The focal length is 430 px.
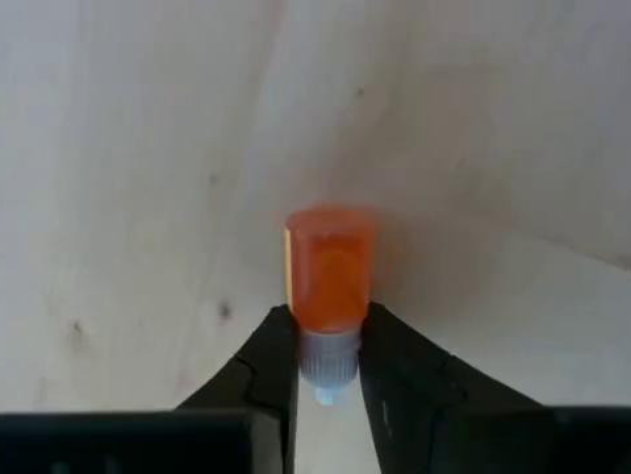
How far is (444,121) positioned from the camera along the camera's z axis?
9.1 centimetres

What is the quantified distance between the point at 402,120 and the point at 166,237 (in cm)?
6.5

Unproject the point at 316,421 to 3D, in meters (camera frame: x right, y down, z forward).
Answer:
(0.000, 0.052, 0.120)

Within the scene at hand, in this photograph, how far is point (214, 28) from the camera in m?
0.091

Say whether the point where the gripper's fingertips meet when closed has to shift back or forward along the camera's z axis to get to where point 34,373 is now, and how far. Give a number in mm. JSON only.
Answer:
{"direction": "forward", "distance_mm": 23}

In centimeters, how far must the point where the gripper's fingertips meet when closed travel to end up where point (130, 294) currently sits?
5.5

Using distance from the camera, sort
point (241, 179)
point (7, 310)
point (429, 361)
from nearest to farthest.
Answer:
point (429, 361)
point (241, 179)
point (7, 310)

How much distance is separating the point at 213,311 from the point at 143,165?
0.139ft

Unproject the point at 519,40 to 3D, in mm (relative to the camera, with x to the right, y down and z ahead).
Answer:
(39, -38, 84)

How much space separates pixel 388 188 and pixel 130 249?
69 mm

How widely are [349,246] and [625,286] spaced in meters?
0.061

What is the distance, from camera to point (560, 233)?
0.095 m

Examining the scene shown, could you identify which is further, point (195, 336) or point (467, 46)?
point (195, 336)

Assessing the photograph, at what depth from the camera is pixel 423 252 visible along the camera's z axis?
3.95 inches

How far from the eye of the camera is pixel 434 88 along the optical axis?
0.089 metres

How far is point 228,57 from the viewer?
0.304 ft

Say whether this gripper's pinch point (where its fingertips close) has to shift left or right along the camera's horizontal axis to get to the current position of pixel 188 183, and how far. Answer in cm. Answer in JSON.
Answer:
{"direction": "left", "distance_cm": 3.3}

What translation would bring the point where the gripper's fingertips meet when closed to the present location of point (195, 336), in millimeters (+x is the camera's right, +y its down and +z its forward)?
(-36, 8, 8)

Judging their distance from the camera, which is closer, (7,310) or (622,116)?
(622,116)

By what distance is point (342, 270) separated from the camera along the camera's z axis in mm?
90

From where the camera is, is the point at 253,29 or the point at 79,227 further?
the point at 79,227

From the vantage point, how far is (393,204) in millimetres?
98

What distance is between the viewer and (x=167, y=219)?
10.7cm

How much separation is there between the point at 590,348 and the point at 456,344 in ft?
0.095

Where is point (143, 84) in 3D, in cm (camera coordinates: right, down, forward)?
(-4.0, -3.6, 9.7)

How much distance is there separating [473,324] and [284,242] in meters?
0.049

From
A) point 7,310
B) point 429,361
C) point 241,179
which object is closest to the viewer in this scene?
point 429,361
